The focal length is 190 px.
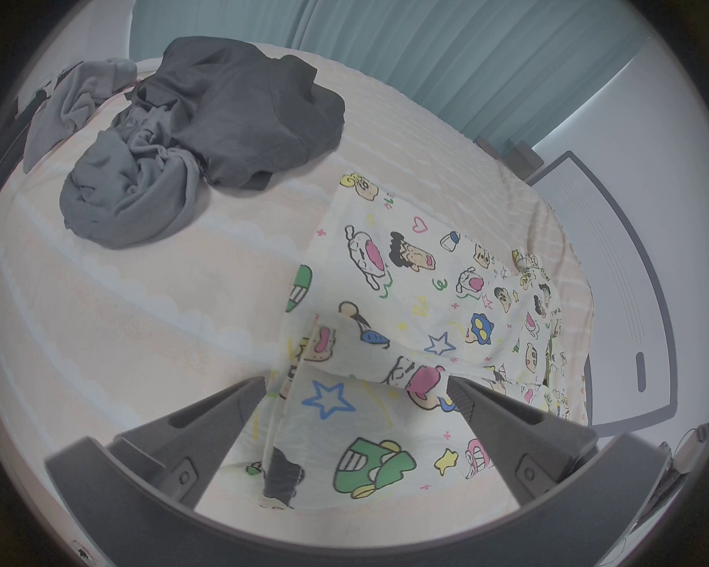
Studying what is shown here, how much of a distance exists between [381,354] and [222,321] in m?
0.103

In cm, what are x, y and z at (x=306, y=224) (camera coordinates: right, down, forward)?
(-4.2, -5.2, 16.3)

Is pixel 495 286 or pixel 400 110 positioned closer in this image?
pixel 495 286

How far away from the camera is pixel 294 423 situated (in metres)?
0.082

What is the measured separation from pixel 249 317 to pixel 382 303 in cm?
9.9

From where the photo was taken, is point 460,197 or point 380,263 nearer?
point 380,263

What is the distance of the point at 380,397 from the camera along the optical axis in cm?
10.2

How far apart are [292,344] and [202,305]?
0.066 metres

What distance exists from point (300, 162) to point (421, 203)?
0.569ft

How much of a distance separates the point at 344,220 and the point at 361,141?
0.660ft

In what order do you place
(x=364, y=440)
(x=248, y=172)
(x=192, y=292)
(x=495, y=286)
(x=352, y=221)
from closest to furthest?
1. (x=364, y=440)
2. (x=192, y=292)
3. (x=248, y=172)
4. (x=352, y=221)
5. (x=495, y=286)

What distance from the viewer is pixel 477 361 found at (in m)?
0.169

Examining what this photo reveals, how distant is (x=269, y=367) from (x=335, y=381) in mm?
44

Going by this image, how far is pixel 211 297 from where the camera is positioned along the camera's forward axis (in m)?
0.112

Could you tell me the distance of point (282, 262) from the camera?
0.463ft

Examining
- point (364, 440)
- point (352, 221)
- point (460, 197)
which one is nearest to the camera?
point (364, 440)

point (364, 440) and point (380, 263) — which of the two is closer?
point (364, 440)

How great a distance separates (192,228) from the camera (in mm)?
121

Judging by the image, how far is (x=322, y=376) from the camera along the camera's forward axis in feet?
0.337

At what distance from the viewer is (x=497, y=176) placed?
0.641 meters

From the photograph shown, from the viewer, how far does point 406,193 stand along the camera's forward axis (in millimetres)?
251

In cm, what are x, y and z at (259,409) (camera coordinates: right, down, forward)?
(-5.4, 7.0, 9.0)

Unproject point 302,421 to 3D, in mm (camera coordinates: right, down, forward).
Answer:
(-27, 70, 84)
